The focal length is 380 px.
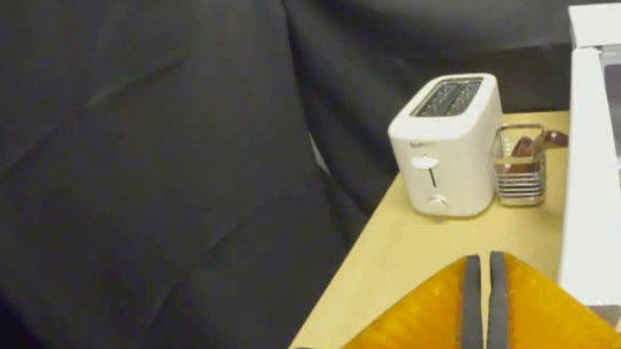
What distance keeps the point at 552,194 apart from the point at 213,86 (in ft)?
2.25

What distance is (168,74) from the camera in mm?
686

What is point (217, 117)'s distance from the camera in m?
0.79

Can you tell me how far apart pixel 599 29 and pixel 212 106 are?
0.73 meters

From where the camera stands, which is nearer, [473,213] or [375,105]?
[473,213]

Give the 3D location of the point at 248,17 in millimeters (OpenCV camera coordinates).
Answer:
(-167, -373, 769)

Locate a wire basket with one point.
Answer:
(522, 165)

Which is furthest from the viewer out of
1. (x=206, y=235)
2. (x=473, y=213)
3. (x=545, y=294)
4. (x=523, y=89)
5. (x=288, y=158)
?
(x=288, y=158)

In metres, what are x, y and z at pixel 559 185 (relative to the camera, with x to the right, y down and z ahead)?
(0.381, 0.036, 0.488)

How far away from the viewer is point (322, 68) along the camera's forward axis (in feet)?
2.98

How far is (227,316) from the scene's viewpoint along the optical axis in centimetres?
87.1

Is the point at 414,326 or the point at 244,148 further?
the point at 244,148

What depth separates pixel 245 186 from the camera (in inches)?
34.22

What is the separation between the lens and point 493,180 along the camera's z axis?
0.50m

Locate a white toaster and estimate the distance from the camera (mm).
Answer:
(446, 145), 448 mm

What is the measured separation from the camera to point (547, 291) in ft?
0.33

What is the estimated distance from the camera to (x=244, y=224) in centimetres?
88.4

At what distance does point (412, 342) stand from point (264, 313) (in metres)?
0.95

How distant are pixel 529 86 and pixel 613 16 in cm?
30.4
